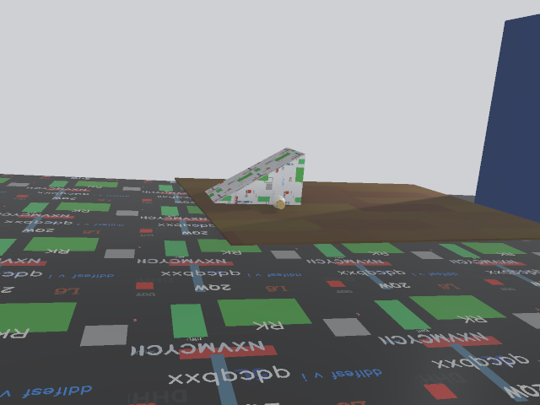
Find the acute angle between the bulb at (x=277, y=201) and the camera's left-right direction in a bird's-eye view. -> 83 deg
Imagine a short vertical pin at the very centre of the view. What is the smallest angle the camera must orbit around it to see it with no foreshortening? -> 12 deg
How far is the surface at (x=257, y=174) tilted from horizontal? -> 30 deg
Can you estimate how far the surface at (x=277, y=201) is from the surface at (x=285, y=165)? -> 0.06 m
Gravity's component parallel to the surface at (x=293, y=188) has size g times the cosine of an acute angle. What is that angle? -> 0 deg
